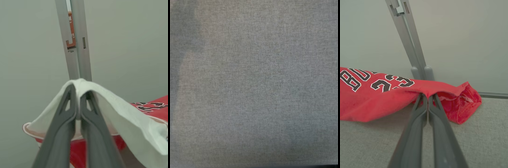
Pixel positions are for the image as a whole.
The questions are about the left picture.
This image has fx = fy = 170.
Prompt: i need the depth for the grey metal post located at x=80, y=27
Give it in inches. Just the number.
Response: 19.1

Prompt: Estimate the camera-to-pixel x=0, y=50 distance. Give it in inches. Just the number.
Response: 16.3

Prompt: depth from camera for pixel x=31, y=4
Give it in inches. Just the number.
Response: 16.1

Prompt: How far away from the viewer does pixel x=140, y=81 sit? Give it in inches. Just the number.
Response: 25.6

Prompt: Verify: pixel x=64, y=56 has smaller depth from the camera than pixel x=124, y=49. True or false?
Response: true

